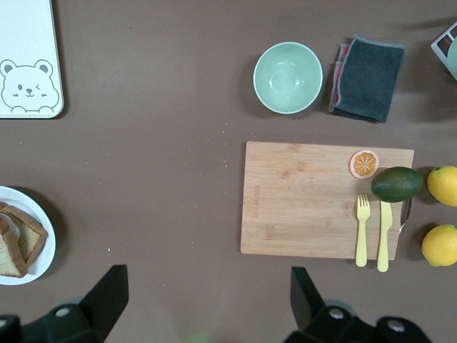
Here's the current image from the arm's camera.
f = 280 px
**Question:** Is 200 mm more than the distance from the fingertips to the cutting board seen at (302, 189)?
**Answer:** no

